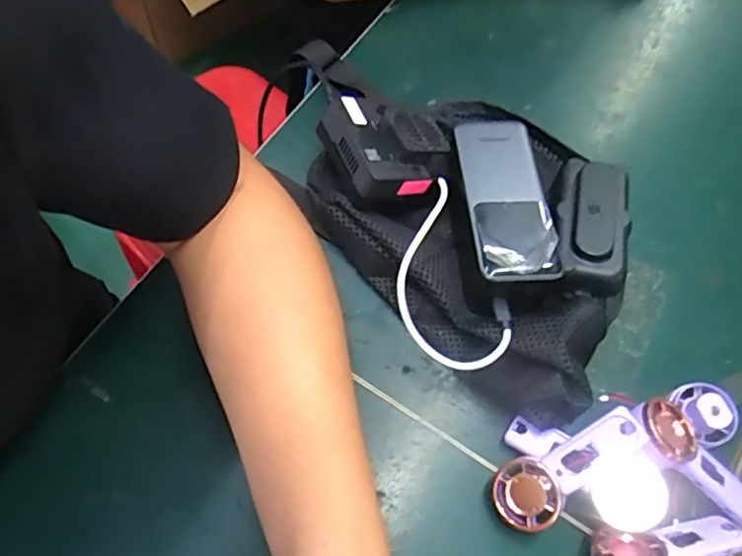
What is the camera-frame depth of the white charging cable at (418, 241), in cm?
38.8
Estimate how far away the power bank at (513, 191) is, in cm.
39.0
